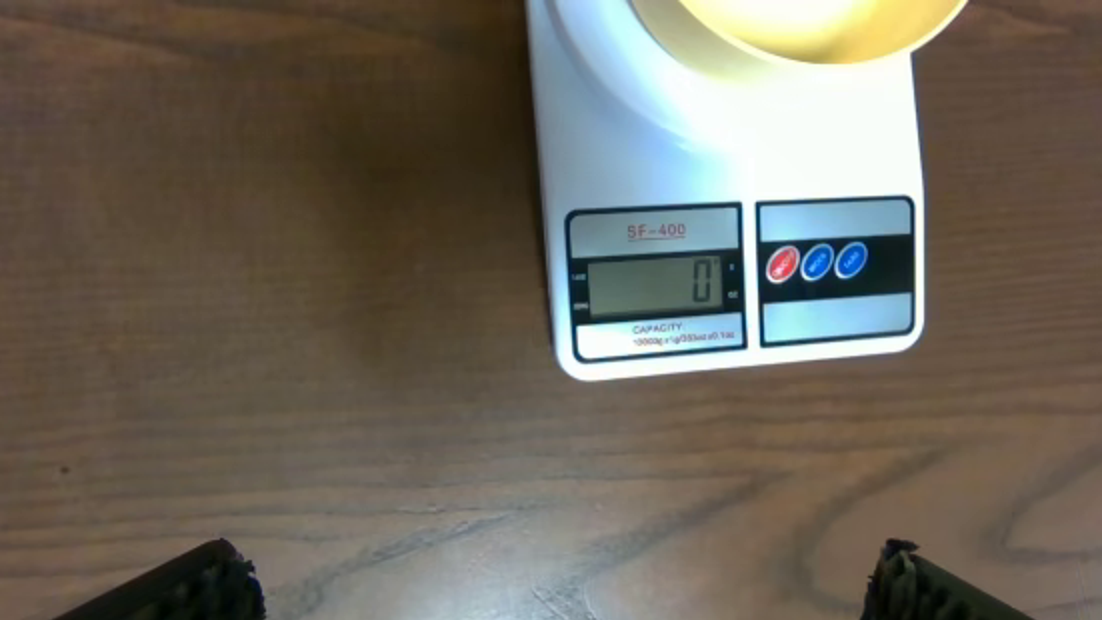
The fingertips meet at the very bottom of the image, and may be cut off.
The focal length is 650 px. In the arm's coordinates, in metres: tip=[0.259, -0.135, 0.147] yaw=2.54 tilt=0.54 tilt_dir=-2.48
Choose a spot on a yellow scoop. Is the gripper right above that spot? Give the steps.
Yellow scoop: at (727, 37)
Going straight down, the gripper lands at: (492, 472)
Offset right in the picture ≈ 0.056 m
Offset up in the picture ≈ 0.128 m
Picture right, in the arm's axes = (cos(yaw), sin(yaw)) = (cos(2.54), sin(2.54)) = (-0.824, 0.566)
Picture up, in the arm's axes = (-sin(yaw), cos(yaw)) = (-0.566, -0.824)
Move = offset right × picture right + offset up × picture up = 0.056 × (-0.824, 0.566) + 0.128 × (-0.566, -0.824) = (-0.119, -0.074) m
Goal = tip + move = (0.259, -0.135) + (-0.119, -0.074) = (0.140, -0.209) m
Distance to move = √((-0.119)² + (-0.074)²) = 0.140 m
Lined up (within 0.02 m)? 0.140 ≥ 0.02, so no
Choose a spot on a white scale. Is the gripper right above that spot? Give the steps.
White scale: at (735, 189)
Going straight down, the gripper lands at: (492, 472)
Offset right in the picture ≈ 0.087 m
Offset up in the picture ≈ 0.107 m
Picture right, in the arm's axes = (cos(yaw), sin(yaw)) = (cos(2.54), sin(2.54)) = (-0.824, 0.566)
Picture up, in the arm's axes = (-sin(yaw), cos(yaw)) = (-0.566, -0.824)
Move = offset right × picture right + offset up × picture up = 0.087 × (-0.824, 0.566) + 0.107 × (-0.566, -0.824) = (-0.132, -0.039) m
Goal = tip + move = (0.259, -0.135) + (-0.132, -0.039) = (0.127, -0.174) m
Distance to move = √((-0.132)² + (-0.039)²) = 0.138 m
Lined up (within 0.02 m)? 0.138 ≥ 0.02, so no
